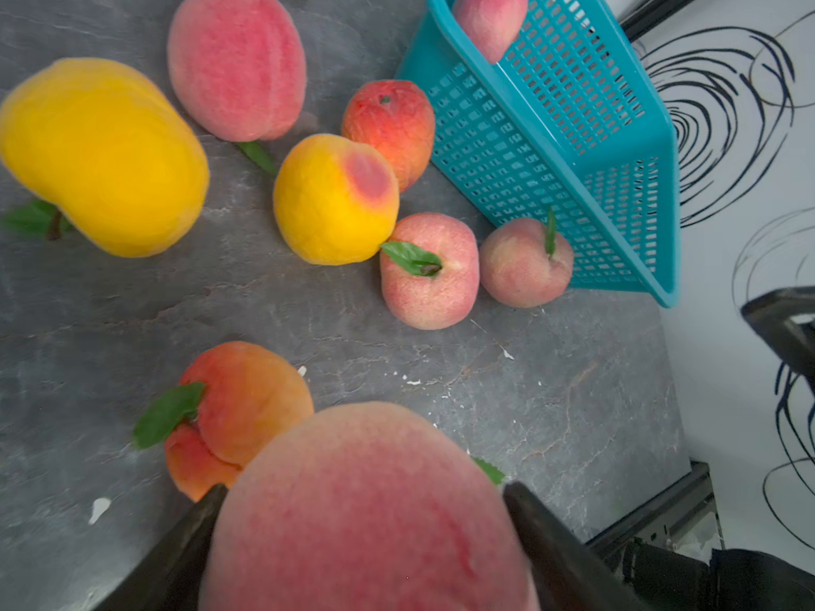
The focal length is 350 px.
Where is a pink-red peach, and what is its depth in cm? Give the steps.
Position in the image: (236, 52)
Opposite edges: (168, 63), (304, 57)
Span in pixels = sqrt((304 - 168)**2 + (63 - 57)**2) = 136 px
Physical span ~ 7.1 cm
Depth = focal length * physical span / span in pixels = 350 * 7.1 / 136 = 18.3 cm
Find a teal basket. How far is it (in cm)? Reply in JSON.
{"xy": [552, 125], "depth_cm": 46.6}
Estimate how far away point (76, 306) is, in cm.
17.8
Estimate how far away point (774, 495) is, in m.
0.511
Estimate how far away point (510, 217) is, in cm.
34.7
